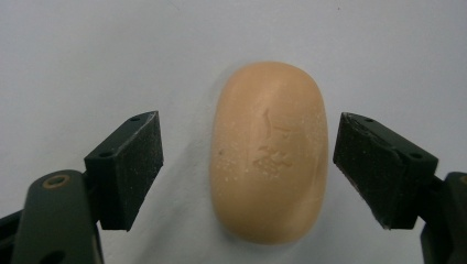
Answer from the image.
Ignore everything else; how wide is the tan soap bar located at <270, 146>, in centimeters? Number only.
5.6
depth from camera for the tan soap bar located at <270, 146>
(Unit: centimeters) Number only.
10.9
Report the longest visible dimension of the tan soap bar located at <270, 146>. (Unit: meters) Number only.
0.090
